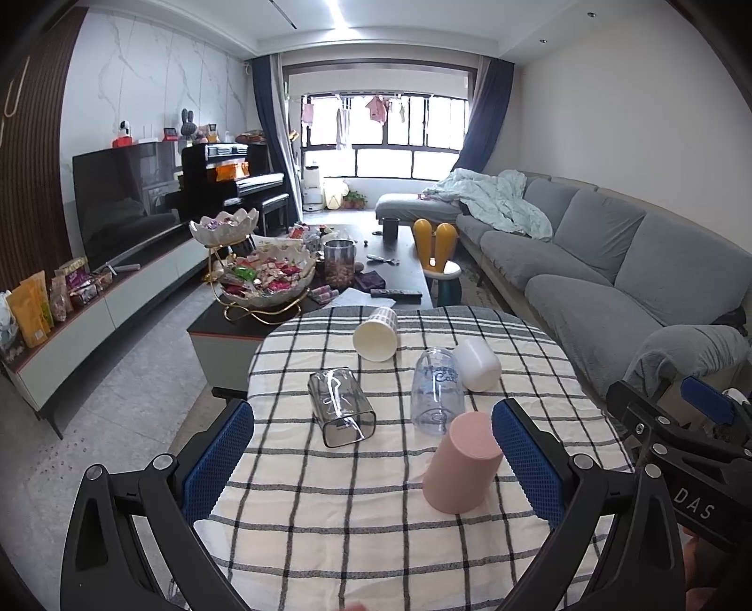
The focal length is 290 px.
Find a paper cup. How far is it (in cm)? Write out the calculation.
Location: (376, 334)
Edges: (353, 334), (397, 334)
Size in pixels = 397 - 353 = 44 px
Real size ~ 7.3 cm
Distance = focal length * real size / size in pixels = 290 * 7.3 / 44 = 48.1 cm
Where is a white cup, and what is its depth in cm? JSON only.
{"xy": [477, 364], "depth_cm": 41.0}
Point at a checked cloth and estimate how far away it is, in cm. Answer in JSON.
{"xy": [329, 517], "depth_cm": 25.7}
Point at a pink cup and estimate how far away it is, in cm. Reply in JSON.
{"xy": [463, 463], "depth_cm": 22.3}
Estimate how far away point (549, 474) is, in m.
0.061
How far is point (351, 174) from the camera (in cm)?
441.2
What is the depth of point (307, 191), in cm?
448.0
